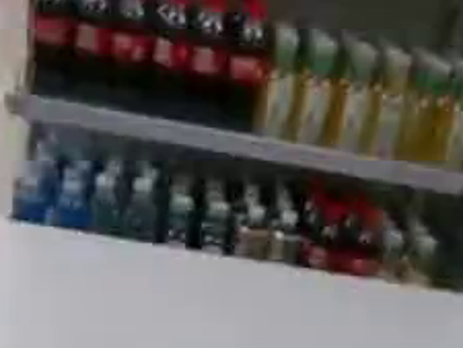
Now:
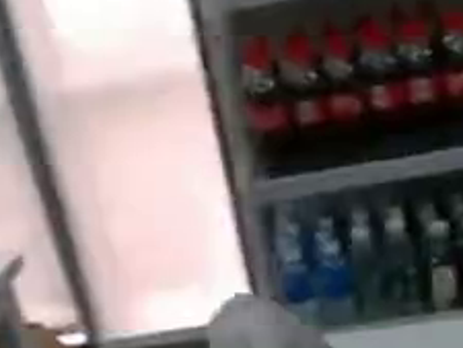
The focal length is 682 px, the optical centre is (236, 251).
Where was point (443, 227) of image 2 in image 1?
[186, 203]
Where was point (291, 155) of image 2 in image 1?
[61, 78]
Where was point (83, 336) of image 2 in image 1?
out of view
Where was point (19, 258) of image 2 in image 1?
out of view
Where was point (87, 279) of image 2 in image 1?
out of view
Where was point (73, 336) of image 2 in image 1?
out of view
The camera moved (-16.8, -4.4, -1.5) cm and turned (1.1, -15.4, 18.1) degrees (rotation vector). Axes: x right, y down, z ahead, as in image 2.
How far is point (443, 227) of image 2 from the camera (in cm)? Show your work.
Match in image 1: (186, 203)
Lens distortion: small
Corrected for the turn = (186, 203) rotated by (-1.1, 15.4, -18.1) degrees = (357, 204)
Shift in x = 357 − 443 = -86 px
Pixels from centre = 357 − 236 = 121 px
Depth = (focal length × move right − pixels from centre × move ahead) ÷ shift = (682 × (-16.8) − 121 × (-1.5)) ÷ (-86) = (-11457.6 − (-181.5)) ÷ (-86) = -11276.1 ÷ (-86) = 131.1 cm
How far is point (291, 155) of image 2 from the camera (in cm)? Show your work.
Match in image 1: (61, 78)
Lens distortion: small
Corrected for the turn = (61, 78) rotated by (-1.1, 15.4, -18.1) degrees = (205, 130)
Shift in x = 205 − 291 = -86 px
Pixels from centre = 205 − 236 = -31 px
Depth = (focal length × move right − pixels from centre × move ahead) ÷ shift = (682 × (-16.8) − (-31) × (-1.5)) ÷ (-86) = (-11457.6 − 46.5) ÷ (-86) = -11504.1 ÷ (-86) = 133.8 cm
